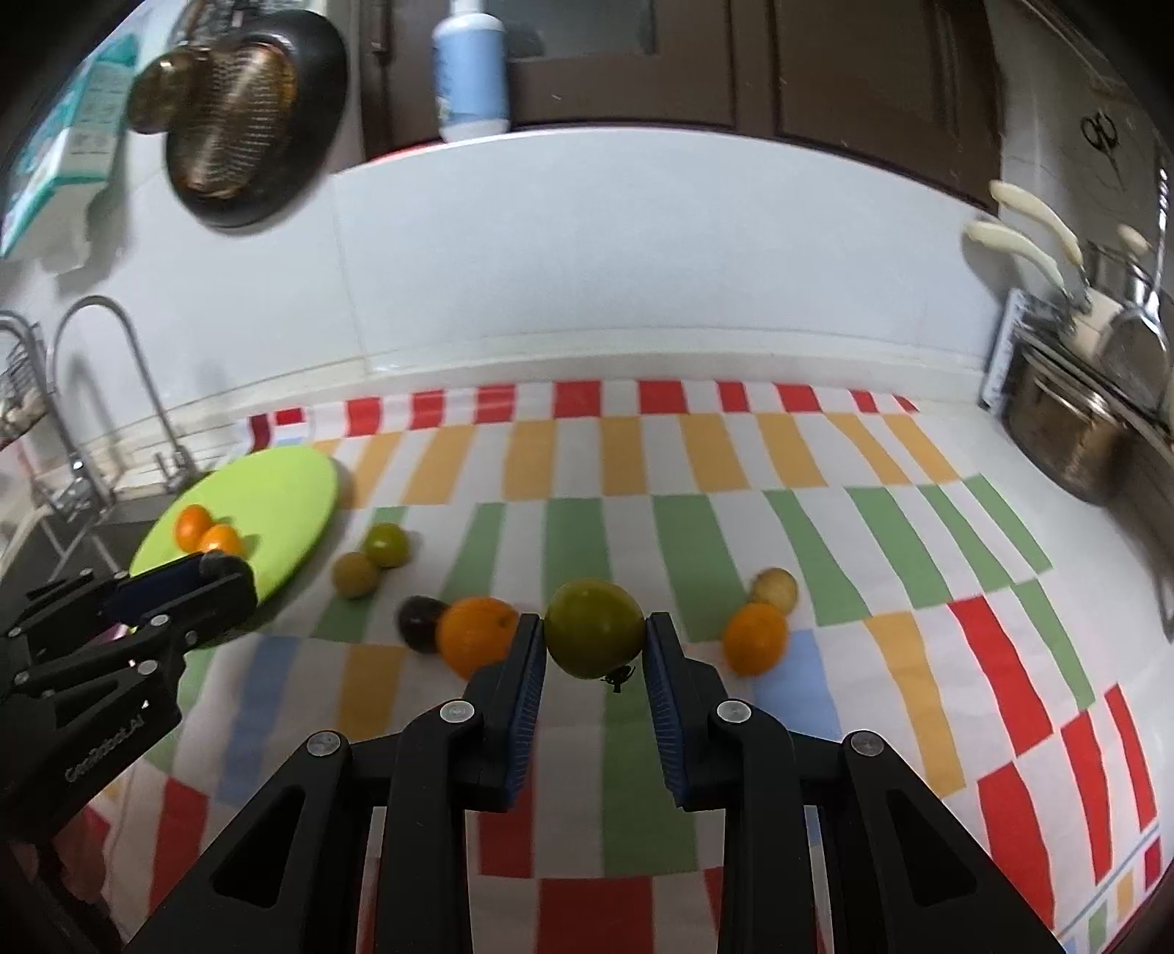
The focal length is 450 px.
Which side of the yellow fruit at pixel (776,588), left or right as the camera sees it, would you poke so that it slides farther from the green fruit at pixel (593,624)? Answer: Left.
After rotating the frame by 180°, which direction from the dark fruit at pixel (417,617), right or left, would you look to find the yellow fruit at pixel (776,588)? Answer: Left.
